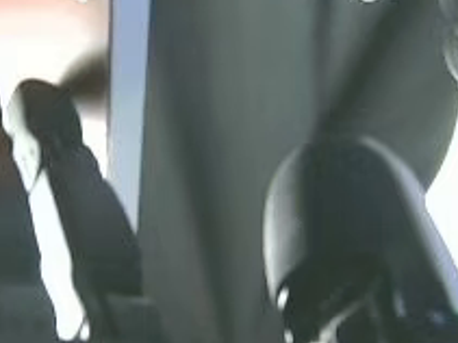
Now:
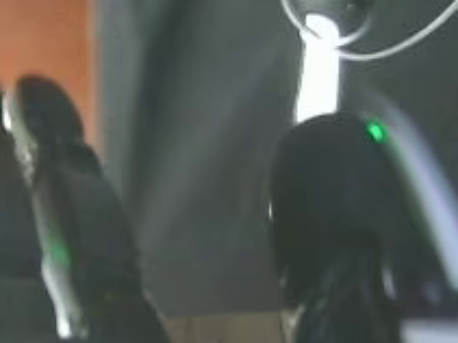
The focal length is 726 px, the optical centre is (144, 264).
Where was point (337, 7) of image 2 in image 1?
out of view
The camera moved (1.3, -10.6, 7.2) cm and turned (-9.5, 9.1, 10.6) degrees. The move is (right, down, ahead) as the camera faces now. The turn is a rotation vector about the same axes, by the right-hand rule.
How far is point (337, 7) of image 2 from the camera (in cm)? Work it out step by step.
Match in image 1: out of view, so can't triangulate
Depth by eye ≈ 41.4 cm
